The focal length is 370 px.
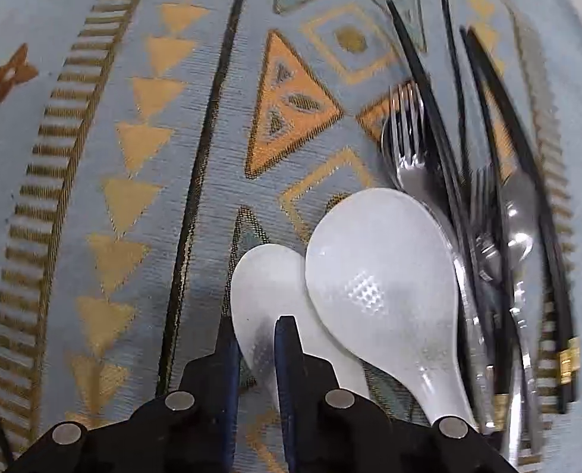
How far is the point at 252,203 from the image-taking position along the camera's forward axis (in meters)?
0.158

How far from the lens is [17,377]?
0.127 meters

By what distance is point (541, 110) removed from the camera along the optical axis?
0.194 metres

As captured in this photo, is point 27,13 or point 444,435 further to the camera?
point 27,13

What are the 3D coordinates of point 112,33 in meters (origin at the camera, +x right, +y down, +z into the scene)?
(-0.095, -0.113, 0.162)

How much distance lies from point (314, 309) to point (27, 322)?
12.9 cm

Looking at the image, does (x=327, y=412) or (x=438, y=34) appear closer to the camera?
(x=327, y=412)

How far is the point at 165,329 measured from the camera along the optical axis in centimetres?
14.3

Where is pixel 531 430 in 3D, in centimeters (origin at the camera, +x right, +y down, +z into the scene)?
(14.4, 11.0, 15.7)

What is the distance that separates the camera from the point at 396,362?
0.458 ft

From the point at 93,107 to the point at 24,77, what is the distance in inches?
2.27

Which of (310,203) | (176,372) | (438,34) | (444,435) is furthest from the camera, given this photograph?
(438,34)

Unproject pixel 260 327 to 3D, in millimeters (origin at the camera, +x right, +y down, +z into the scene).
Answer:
(-10, 32, 126)

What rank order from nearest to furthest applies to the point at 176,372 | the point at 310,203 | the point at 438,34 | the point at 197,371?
the point at 197,371, the point at 176,372, the point at 310,203, the point at 438,34

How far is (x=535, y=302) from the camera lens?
170mm

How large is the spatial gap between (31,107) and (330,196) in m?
0.162

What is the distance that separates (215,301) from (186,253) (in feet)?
0.078

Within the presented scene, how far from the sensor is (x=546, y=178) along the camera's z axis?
7.27 inches

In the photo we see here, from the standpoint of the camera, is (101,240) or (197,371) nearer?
(197,371)

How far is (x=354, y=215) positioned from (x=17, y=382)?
17.3cm

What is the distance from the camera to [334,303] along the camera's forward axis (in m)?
0.139

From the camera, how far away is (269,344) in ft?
0.409

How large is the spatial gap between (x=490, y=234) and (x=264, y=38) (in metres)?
0.155
